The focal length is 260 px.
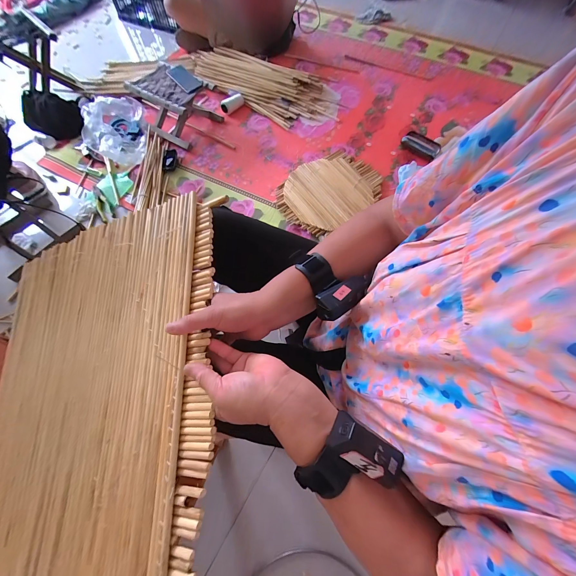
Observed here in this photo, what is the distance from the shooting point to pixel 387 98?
1220 mm

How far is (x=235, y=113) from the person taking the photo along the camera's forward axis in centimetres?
110.9

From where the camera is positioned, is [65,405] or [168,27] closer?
[65,405]

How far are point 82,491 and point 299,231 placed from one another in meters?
0.82

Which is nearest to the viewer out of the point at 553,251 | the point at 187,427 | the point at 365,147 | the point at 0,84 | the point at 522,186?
the point at 553,251

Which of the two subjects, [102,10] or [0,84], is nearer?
[0,84]

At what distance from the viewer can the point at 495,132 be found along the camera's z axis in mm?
207

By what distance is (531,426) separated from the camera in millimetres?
146

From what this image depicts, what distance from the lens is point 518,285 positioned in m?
0.16

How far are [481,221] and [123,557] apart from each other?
18.16 inches

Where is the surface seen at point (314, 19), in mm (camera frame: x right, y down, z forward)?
(134, -1365, 1304)

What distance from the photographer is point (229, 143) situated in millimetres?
1064

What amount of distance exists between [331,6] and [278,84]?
0.79 m

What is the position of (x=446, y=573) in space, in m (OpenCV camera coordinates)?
(0.124, 0.224, 0.201)

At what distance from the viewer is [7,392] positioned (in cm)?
45.1

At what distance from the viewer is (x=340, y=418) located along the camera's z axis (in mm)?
228

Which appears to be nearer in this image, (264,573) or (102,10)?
(264,573)

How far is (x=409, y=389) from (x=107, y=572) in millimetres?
359

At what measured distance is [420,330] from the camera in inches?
8.83

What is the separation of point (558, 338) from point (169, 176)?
44.78 inches

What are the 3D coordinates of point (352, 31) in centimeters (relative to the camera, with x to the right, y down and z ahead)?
(34.9, -139.5, 139.4)

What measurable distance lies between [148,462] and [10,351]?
0.42m

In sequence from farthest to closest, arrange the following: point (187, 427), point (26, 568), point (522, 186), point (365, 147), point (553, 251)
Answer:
point (365, 147)
point (26, 568)
point (187, 427)
point (522, 186)
point (553, 251)
